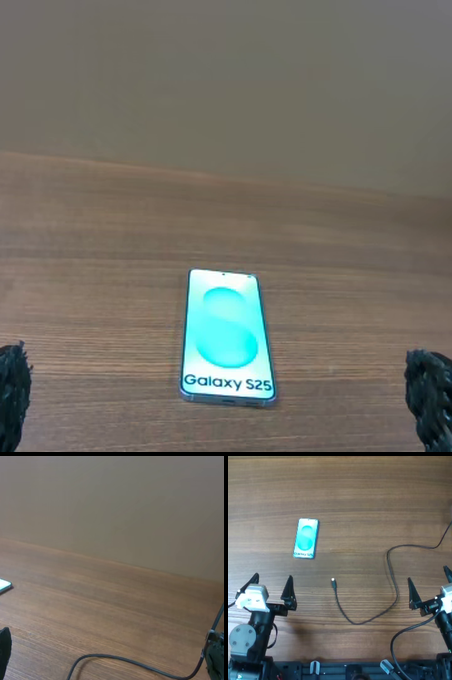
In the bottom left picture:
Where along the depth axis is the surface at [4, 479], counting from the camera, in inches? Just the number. 25.6
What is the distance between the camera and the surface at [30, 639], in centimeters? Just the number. 32.3
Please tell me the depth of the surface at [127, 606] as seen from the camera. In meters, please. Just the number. 0.430
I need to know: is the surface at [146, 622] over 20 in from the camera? no
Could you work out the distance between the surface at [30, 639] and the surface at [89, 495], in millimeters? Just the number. 430
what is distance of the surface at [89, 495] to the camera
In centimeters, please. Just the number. 59.1
